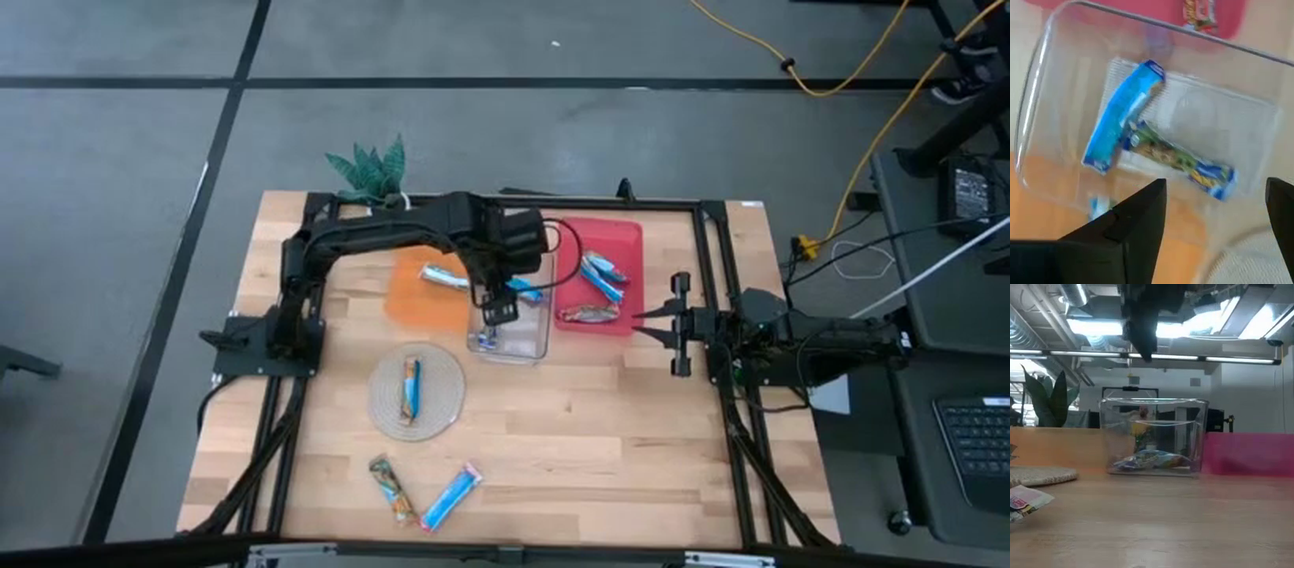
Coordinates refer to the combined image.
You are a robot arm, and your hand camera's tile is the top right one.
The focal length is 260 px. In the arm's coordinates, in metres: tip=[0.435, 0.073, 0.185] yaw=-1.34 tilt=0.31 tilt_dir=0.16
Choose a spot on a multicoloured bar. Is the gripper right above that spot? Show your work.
Multicoloured bar: at (1179, 158)
Where the gripper would land: (1191, 155)
Offset right in the picture ~ -0.014 m
Offset up in the picture ~ -0.002 m
Picture right, in the arm's axes = (cos(yaw), sin(yaw)) = (cos(-1.34), sin(-1.34)) = (0.229, -0.973)
Picture up, in the arm's axes = (-sin(yaw), cos(yaw)) = (0.973, 0.229)
Move = offset right * picture right + offset up * picture up = -0.014 * (0.229, -0.973) + (-0.002) * (0.973, 0.229) = (-0.005, 0.013) m
Target = tip + move = (0.435, 0.073) + (-0.005, 0.013) = (0.430, 0.086) m
Distance to move = sqrt((-0.005)**2 + 0.013**2) = 0.014 m
Lined up (within 0.02 m)? 0.014 < 0.02, so yes
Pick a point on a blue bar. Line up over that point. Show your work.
Blue bar: at (1122, 118)
Where the gripper would land: (1191, 155)
Offset right in the picture ~ -0.073 m
Offset up in the picture ~ 0.041 m
Picture right, in the arm's axes = (cos(yaw), sin(yaw)) = (cos(-1.34), sin(-1.34)) = (0.229, -0.973)
Picture up, in the arm's axes = (-sin(yaw), cos(yaw)) = (0.973, 0.229)
Move = offset right * picture right + offset up * picture up = -0.073 * (0.229, -0.973) + 0.041 * (0.973, 0.229) = (0.023, 0.080) m
Target = tip + move = (0.435, 0.073) + (0.023, 0.080) = (0.458, 0.153) m
Distance to move = sqrt(0.023**2 + 0.080**2) = 0.083 m
Lined up before the move (within 0.02 m)? 0.083 >= 0.02, so no
